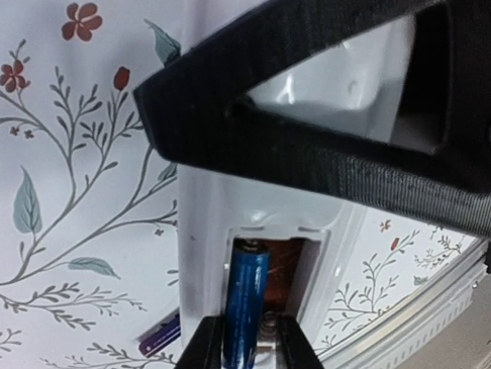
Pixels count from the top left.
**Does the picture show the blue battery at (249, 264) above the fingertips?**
yes

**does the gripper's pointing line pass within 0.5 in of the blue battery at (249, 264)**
no

